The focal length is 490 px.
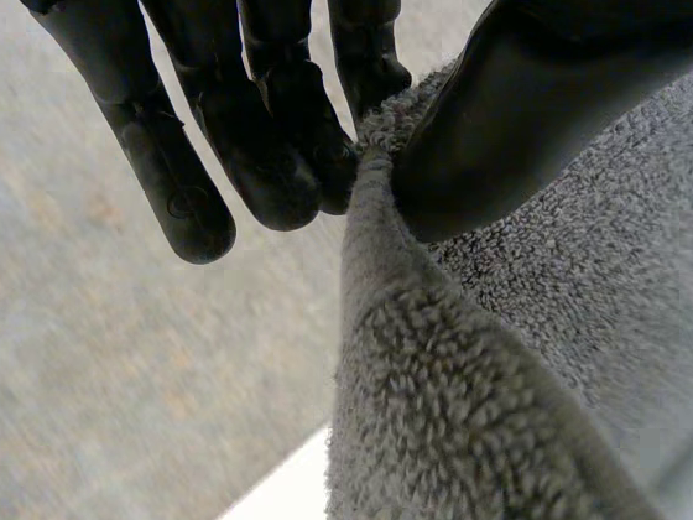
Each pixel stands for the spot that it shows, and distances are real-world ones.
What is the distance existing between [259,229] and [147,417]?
0.281 m

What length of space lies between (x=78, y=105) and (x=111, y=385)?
0.354m

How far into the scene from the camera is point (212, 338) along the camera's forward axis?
0.643m

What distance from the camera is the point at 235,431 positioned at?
0.645m

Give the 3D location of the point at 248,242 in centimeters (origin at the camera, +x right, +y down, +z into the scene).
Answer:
(-13.6, -2.5, 67.0)

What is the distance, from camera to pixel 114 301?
0.605 meters

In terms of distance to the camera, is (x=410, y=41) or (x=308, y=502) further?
(x=410, y=41)

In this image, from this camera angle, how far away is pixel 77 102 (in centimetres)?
60.7

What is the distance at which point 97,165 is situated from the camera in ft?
2.000

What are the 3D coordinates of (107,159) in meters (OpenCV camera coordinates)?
(-0.306, -0.129, 0.614)

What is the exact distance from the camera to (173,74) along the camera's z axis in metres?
0.649

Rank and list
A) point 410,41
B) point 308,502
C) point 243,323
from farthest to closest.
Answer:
point 410,41
point 243,323
point 308,502

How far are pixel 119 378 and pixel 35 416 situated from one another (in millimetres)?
98

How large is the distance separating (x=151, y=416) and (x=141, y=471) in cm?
6.7

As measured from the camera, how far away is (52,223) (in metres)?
0.587

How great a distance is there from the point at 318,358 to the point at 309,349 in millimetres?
18

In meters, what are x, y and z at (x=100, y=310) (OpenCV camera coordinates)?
(-0.305, 0.062, 0.600)

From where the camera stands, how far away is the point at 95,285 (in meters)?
0.600

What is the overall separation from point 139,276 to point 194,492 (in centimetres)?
28.5

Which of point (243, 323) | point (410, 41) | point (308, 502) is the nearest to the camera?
point (308, 502)

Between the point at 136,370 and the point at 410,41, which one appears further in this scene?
the point at 410,41

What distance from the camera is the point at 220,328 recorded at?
0.648m
